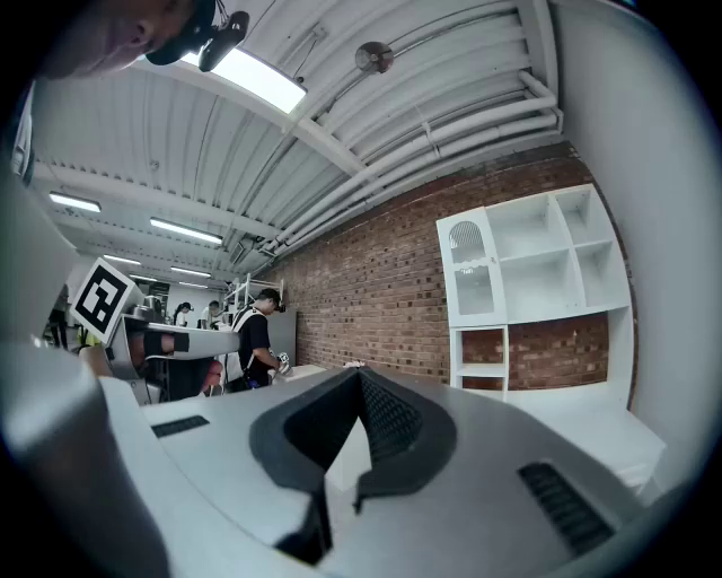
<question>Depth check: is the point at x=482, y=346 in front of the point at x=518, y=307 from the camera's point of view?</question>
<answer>No</answer>
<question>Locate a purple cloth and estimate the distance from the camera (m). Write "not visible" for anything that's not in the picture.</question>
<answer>not visible</answer>
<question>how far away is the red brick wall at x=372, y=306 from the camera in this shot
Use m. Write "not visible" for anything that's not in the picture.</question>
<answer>1.56 meters</answer>
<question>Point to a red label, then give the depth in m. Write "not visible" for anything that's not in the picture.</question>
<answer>not visible</answer>
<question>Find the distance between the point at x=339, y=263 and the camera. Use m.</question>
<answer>1.98 meters</answer>
